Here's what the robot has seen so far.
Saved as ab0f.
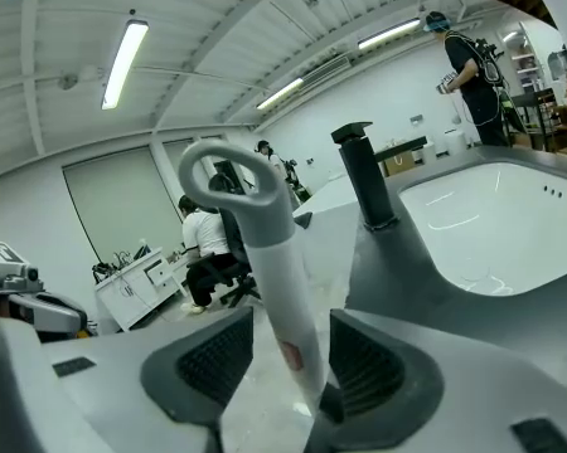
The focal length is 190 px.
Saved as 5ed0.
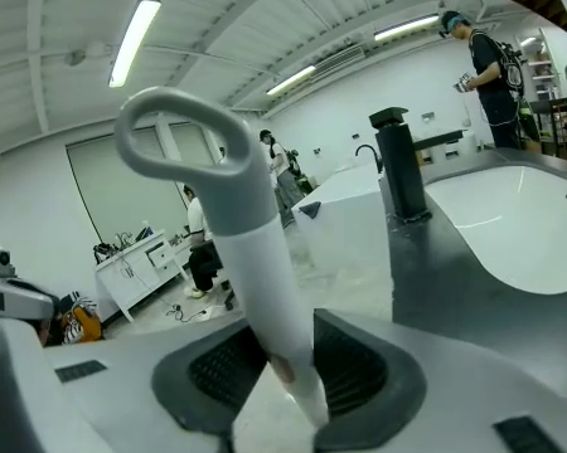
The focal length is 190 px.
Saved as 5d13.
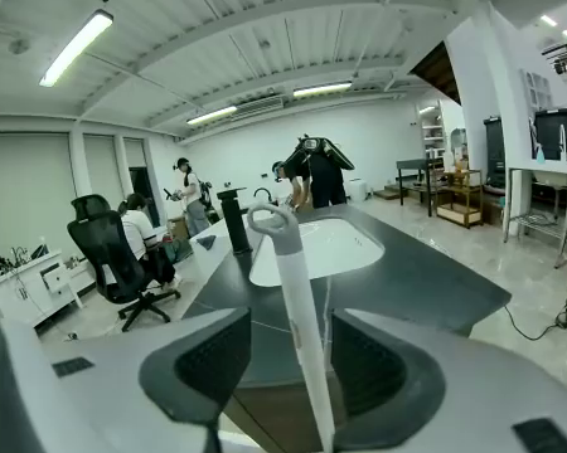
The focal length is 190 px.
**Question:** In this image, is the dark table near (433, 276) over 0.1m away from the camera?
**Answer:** yes

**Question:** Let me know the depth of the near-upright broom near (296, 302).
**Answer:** 0.13m, roughly.

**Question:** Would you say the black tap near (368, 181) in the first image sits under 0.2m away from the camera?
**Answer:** no

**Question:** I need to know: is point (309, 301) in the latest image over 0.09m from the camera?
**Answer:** yes

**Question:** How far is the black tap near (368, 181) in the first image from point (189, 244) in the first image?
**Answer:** Straight line: 1.53m.

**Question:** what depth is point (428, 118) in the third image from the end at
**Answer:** The camera is 3.07m from point (428, 118) in the third image from the end.

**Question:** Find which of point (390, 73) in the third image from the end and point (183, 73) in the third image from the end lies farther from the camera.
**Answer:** Point (390, 73) in the third image from the end is more distant.

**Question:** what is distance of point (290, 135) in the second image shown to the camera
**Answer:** Roughly 4.82m.

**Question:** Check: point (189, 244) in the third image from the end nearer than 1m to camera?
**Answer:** no

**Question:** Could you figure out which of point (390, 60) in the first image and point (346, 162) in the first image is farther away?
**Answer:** Point (390, 60) in the first image is further.

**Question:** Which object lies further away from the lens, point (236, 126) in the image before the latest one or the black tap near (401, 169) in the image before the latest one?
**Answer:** The black tap near (401, 169) in the image before the latest one is further away.

